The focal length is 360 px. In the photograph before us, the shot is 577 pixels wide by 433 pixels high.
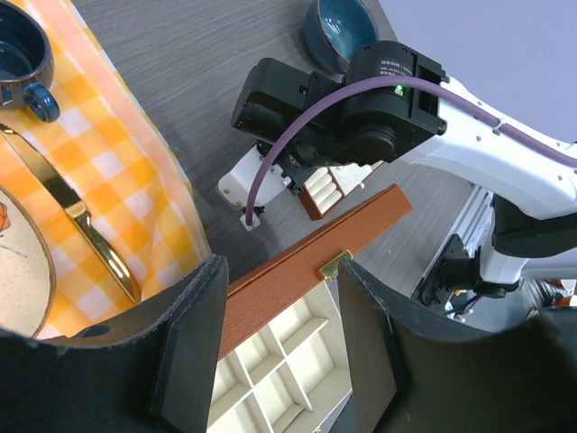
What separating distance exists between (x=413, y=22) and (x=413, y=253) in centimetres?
49.8

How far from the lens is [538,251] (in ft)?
1.264

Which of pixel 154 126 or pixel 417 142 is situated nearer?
pixel 417 142

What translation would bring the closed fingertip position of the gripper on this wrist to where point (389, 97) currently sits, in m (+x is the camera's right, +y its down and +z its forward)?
(0.077, -0.107, 0.111)

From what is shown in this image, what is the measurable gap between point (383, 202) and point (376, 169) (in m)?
0.350

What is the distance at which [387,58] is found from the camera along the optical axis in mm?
266

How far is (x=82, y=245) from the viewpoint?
0.352 meters

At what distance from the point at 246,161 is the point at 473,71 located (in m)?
0.611

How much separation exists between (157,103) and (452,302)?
66.1 cm

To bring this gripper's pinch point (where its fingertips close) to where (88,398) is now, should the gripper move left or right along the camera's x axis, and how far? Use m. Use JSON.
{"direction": "left", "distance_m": 0.026}

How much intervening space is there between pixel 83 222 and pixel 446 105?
0.353m

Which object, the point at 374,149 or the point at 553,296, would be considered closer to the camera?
the point at 374,149

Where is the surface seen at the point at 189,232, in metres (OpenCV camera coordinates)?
(-0.106, 0.015, 0.376)

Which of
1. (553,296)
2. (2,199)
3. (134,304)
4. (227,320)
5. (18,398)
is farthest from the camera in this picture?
(553,296)

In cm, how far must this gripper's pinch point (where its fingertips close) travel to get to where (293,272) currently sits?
8.9

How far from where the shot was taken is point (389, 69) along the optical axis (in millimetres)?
263

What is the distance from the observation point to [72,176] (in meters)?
0.355

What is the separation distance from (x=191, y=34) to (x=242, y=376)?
17.16 inches

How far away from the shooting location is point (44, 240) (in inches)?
13.12

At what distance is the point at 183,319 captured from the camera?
0.084m

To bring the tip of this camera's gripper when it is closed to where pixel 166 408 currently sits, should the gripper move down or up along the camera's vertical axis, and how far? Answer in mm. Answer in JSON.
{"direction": "down", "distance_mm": 21}

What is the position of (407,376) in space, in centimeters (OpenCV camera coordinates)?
(2.2, 2.9, 6.5)

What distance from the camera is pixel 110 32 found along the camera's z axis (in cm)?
40.2

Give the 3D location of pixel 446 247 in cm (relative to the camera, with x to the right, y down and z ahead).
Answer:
(33.2, 6.2, 74.4)

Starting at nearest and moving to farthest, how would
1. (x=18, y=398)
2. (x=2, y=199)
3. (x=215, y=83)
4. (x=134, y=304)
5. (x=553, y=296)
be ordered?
(x=18, y=398) < (x=2, y=199) < (x=134, y=304) < (x=215, y=83) < (x=553, y=296)

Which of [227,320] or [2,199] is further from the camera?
[2,199]

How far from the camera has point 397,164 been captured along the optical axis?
69.0 centimetres
